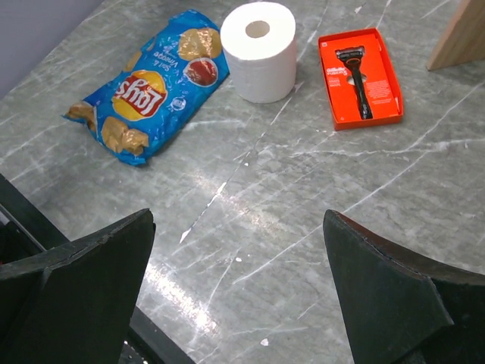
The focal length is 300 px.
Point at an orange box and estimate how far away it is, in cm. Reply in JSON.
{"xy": [381, 85], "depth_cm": 45.6}
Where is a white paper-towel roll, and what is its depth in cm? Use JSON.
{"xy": [258, 41], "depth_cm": 41.0}
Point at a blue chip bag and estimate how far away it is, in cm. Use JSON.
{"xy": [139, 110], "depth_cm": 49.3}
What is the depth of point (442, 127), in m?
0.431
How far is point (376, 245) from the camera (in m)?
0.096
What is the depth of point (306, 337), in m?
0.362
